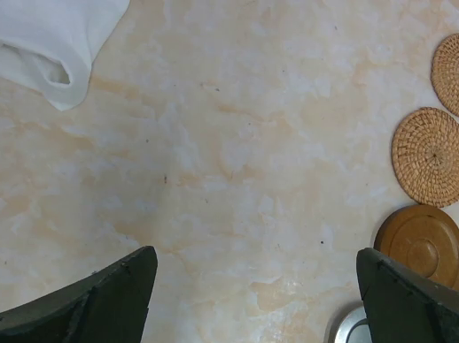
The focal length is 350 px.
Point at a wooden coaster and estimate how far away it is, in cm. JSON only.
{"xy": [418, 236], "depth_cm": 34.7}
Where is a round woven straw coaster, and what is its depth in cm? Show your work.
Pixel: (431, 150)
Edges: (410, 114), (454, 201)
Size in the image = √((454 - 410)² + (201 - 114)²) = 97 px
True size ≈ 10.5 cm
Depth = focal length × true size / size in the image = 350 × 10.5 / 97 = 37.9 cm
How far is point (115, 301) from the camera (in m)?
0.108
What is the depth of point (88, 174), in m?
0.265
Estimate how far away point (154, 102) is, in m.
0.284
